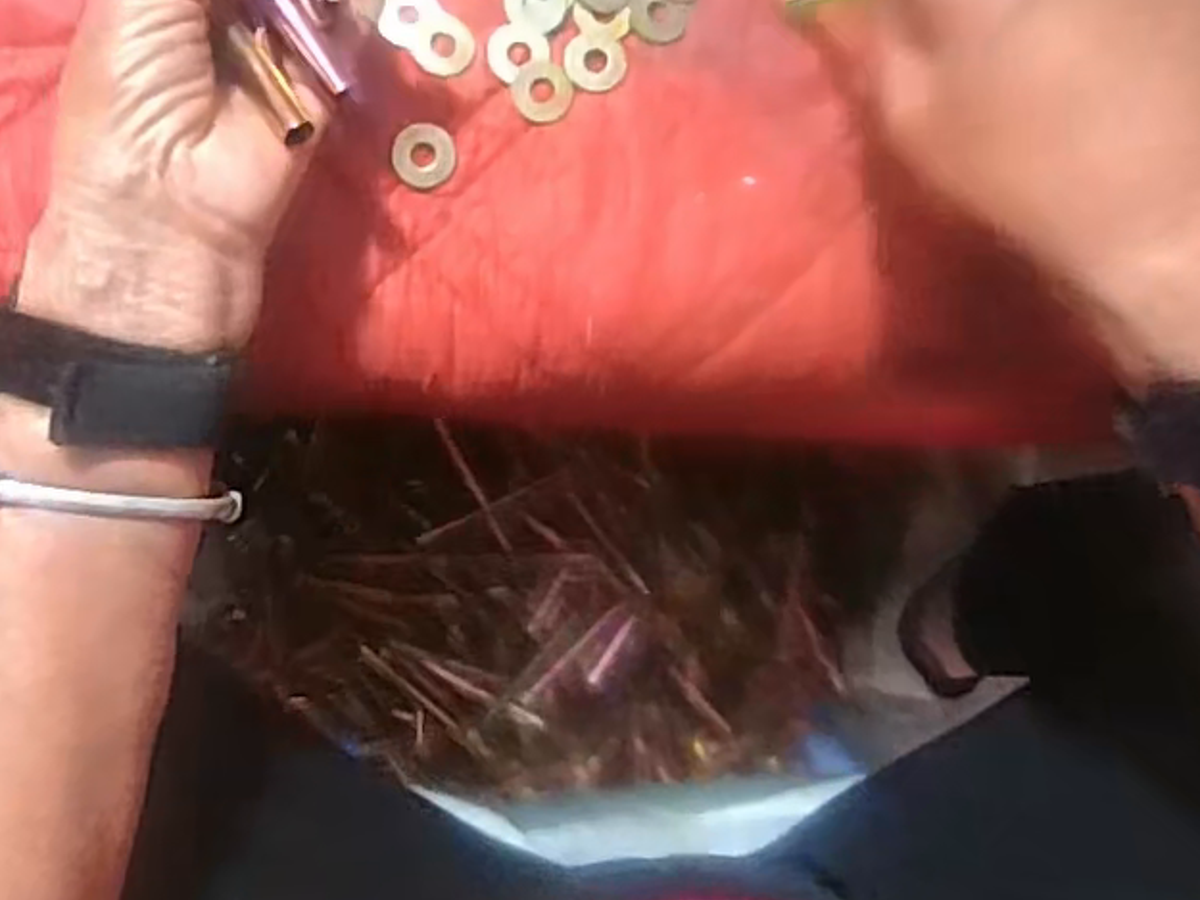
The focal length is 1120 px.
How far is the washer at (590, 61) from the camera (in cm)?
39.2
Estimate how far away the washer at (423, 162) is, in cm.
38.0
